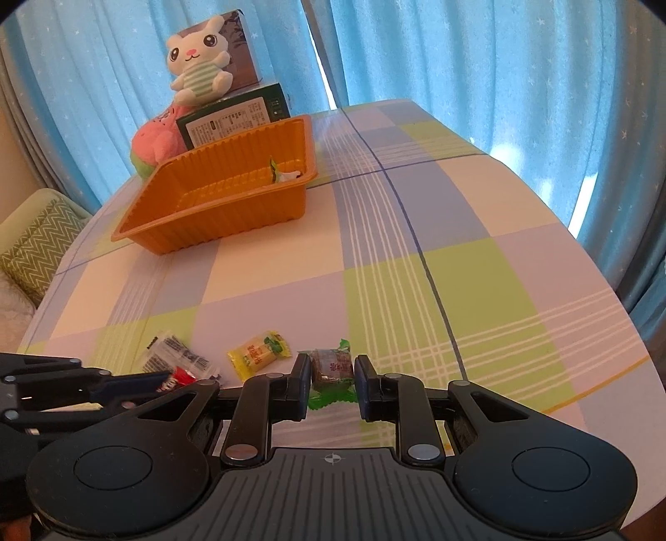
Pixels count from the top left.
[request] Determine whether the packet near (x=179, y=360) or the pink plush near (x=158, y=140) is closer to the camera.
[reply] the packet
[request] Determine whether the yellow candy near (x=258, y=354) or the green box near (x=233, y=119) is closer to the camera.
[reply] the yellow candy
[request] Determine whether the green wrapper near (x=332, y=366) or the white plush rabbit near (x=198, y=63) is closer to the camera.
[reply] the green wrapper
